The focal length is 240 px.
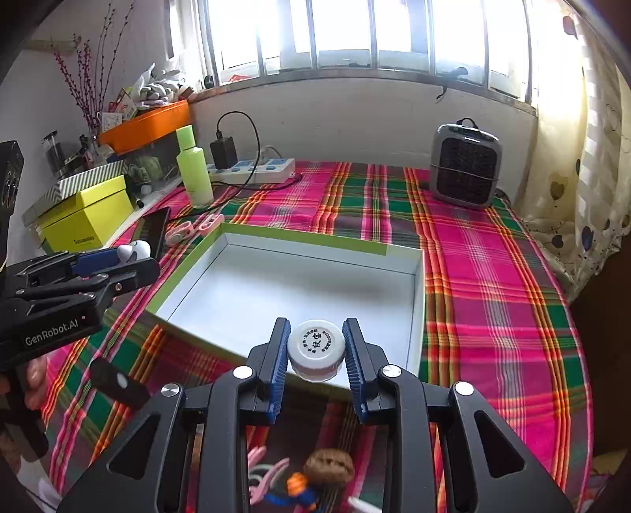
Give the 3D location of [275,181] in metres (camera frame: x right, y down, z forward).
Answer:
(-0.074, -0.160, 0.444)

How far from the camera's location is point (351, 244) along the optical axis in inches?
9.70

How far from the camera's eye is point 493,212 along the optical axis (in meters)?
0.337

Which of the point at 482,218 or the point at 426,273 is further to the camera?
the point at 482,218

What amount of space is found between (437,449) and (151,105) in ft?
2.434

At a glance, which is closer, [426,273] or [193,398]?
[193,398]

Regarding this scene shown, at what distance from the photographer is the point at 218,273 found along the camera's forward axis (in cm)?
27.1

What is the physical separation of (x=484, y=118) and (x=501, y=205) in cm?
24.6

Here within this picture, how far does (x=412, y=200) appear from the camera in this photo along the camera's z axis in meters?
0.368

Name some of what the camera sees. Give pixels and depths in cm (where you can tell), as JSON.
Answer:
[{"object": "black cylinder", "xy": [118, 382]}, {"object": "panda gadget", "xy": [134, 251], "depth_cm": 14.2}, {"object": "walnut", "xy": [329, 466], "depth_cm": 10.8}, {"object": "small white-capped jar", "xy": [316, 349], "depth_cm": 10.3}]

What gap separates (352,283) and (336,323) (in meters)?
0.050

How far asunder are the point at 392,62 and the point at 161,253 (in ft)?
2.046

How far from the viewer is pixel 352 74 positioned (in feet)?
1.398

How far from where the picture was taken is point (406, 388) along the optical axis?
0.219ft

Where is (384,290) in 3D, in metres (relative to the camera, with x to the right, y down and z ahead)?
(0.070, 0.025, 0.234)

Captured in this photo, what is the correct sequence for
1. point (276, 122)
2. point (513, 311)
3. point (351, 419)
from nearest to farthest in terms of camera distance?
point (351, 419)
point (513, 311)
point (276, 122)

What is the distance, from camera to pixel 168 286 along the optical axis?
0.724ft

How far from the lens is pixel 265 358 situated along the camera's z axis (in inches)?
3.42
